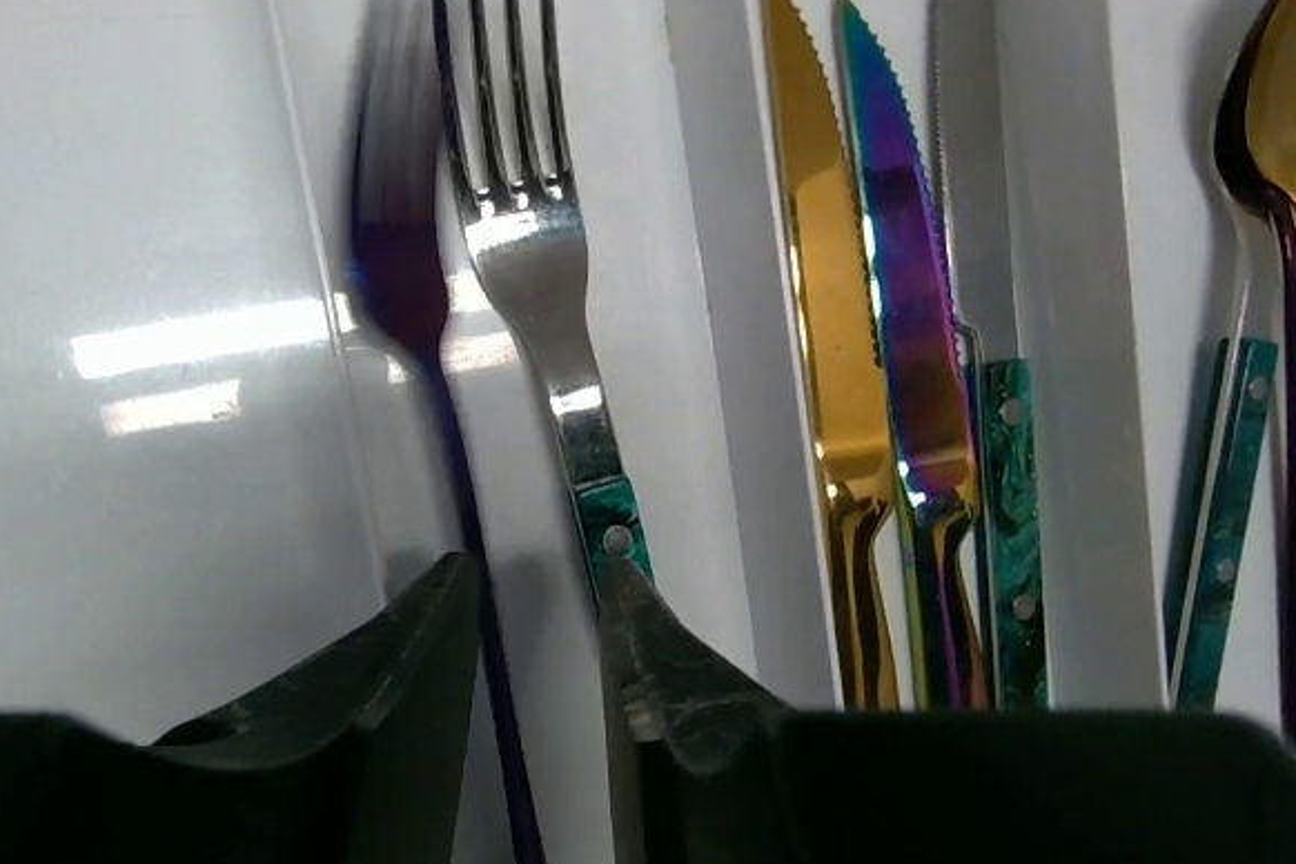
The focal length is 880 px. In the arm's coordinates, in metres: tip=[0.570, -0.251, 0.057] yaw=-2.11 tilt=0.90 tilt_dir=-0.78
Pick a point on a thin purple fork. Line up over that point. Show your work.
Thin purple fork: at (408, 270)
Going straight down, the gripper lands at: (499, 557)
Gap right in the picture: about -0.019 m
Gap up in the picture: about 0.056 m
Picture right, in the arm's axes = (cos(yaw), sin(yaw)) = (cos(-2.11), sin(-2.11)) = (-0.513, -0.858)
Picture up, in the arm's axes = (-sin(yaw), cos(yaw)) = (0.858, -0.513)
Move = gap right * picture right + gap up * picture up = -0.019 * (-0.513, -0.858) + 0.056 * (0.858, -0.513) = (0.058, -0.012) m
New position = tip + move = (0.570, -0.251) + (0.058, -0.012) = (0.628, -0.263) m
Length of the move = sqrt(0.058^2 + (-0.012)^2) = 0.059 m
Lined up before moving (within 0.02 m)? 0.059 >= 0.02, so no
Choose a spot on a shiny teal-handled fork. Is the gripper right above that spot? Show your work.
Shiny teal-handled fork: at (542, 315)
Going straight down, the gripper lands at: (499, 557)
Gap right in the picture: about 0.007 m
Gap up in the picture: about 0.049 m
Picture right, in the arm's axes = (cos(yaw), sin(yaw)) = (cos(-2.11), sin(-2.11)) = (-0.513, -0.858)
Picture up, in the arm's axes = (-sin(yaw), cos(yaw)) = (0.858, -0.513)
Move = gap right * picture right + gap up * picture up = 0.007 * (-0.513, -0.858) + 0.049 * (0.858, -0.513) = (0.038, -0.031) m
New position = tip + move = (0.570, -0.251) + (0.038, -0.031) = (0.608, -0.282) m
Length of the move = sqrt(0.038^2 + (-0.031)^2) = 0.049 m
Lined up (within 0.02 m)? 0.049 >= 0.02, so no
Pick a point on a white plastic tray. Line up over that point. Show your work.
White plastic tray: at (715, 203)
Going straight down, the gripper lands at: (499, 557)
Gap right in the picture: about 0.041 m
Gap up in the picture: about 0.071 m
Picture right, in the arm's axes = (cos(yaw), sin(yaw)) = (cos(-2.11), sin(-2.11)) = (-0.513, -0.858)
Picture up, in the arm's axes = (-sin(yaw), cos(yaw)) = (0.858, -0.513)
Move = gap right * picture right + gap up * picture up = 0.041 * (-0.513, -0.858) + 0.071 * (0.858, -0.513) = (0.040, -0.072) m
New position = tip + move = (0.570, -0.251) + (0.040, -0.072) = (0.610, -0.323) m
Length of the move = sqrt(0.040^2 + (-0.072)^2) = 0.082 m
Lined up before moving (within 0.02 m)? 0.082 >= 0.02, so no
